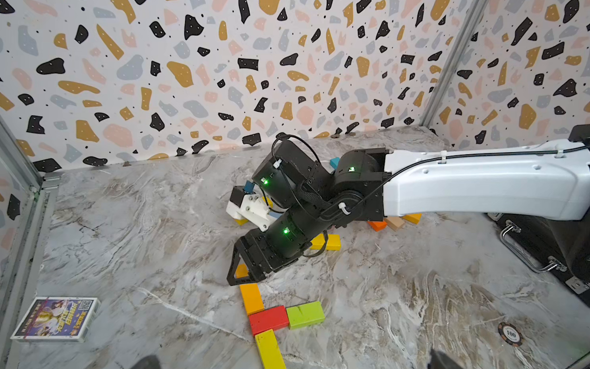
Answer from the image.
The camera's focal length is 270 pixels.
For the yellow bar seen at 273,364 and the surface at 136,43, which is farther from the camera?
surface at 136,43
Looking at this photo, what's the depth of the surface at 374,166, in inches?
12.6
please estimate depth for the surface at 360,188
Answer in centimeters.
30.1
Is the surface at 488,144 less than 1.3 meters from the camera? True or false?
true
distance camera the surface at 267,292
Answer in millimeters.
458
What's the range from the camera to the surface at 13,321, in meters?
0.392
